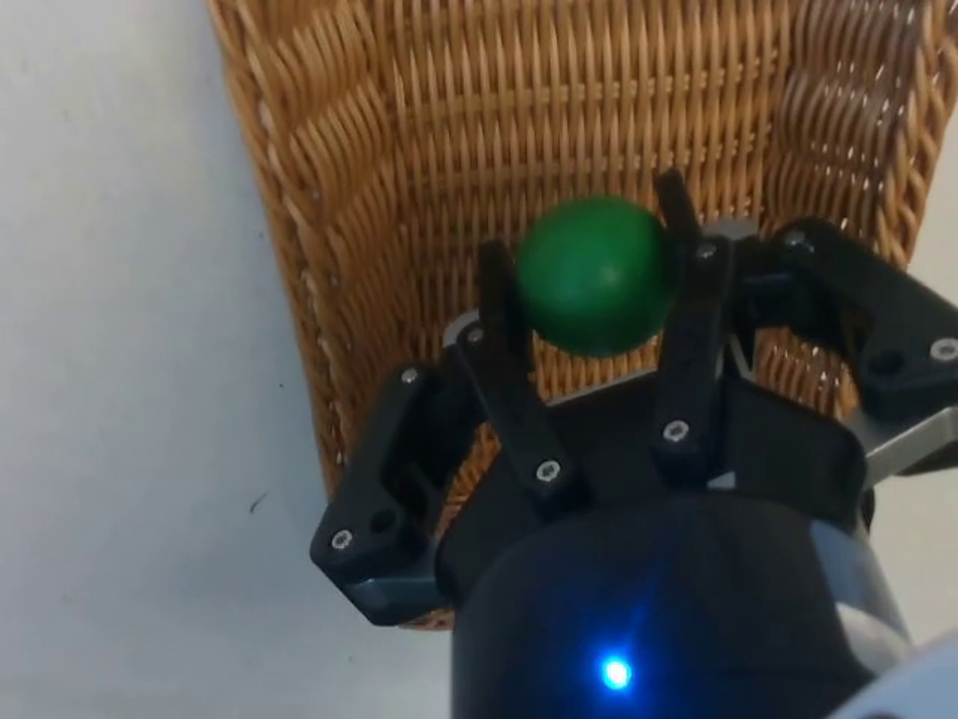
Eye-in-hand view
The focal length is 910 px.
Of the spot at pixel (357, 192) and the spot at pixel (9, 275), the spot at pixel (357, 192) is higher.
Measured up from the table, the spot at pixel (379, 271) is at 0.029 m.
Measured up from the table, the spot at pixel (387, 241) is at 0.022 m.
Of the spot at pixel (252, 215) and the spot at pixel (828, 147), the spot at pixel (252, 215) is lower.
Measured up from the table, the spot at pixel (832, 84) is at 0.025 m.
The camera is 0.291 m above the table.
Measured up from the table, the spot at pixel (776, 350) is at 0.025 m.
